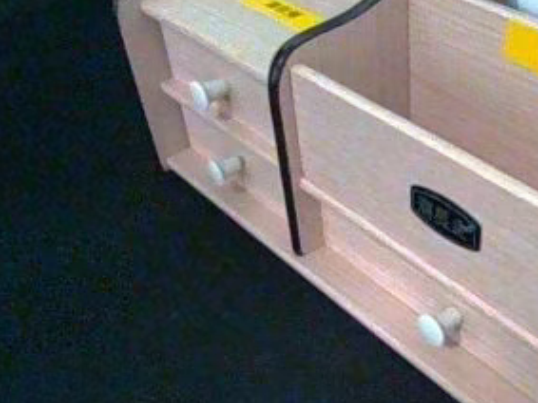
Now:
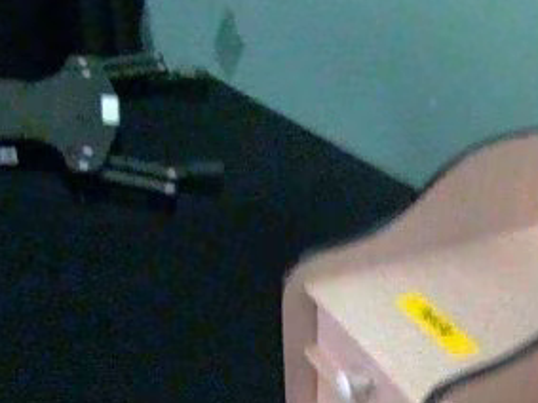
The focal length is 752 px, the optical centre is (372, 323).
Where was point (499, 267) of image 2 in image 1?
out of view
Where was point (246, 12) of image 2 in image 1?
out of view
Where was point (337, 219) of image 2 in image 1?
out of view
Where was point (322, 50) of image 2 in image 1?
out of view
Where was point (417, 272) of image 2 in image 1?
out of view
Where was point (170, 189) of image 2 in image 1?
out of view
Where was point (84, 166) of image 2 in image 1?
out of view
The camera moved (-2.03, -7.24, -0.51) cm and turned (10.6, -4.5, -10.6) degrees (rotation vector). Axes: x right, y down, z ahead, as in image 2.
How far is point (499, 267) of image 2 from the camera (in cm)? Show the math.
In image 1: out of view, so can't triangulate
Depth by eye ≈ 37.7 cm
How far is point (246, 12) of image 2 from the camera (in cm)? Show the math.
In image 1: out of view, so can't triangulate
Depth by eye ≈ 78.8 cm
